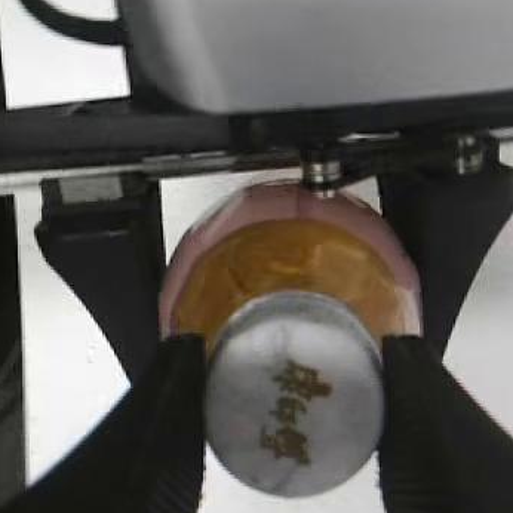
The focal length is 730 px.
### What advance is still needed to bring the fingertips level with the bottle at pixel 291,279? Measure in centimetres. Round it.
3

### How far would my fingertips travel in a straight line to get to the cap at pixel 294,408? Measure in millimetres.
5

